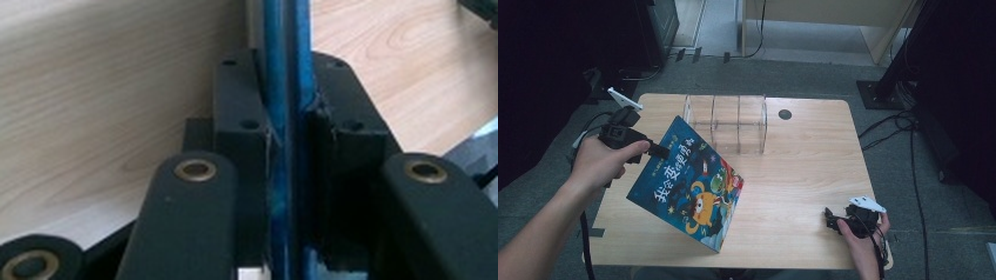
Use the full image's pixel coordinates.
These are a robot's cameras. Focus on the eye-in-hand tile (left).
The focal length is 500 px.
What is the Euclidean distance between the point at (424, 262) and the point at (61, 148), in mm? 267 mm
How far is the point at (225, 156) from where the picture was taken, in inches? 3 in
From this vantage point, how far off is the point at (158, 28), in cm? 32 cm
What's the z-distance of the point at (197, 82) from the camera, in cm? 35 cm
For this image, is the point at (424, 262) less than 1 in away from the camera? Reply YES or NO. NO
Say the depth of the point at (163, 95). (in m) 0.33 m
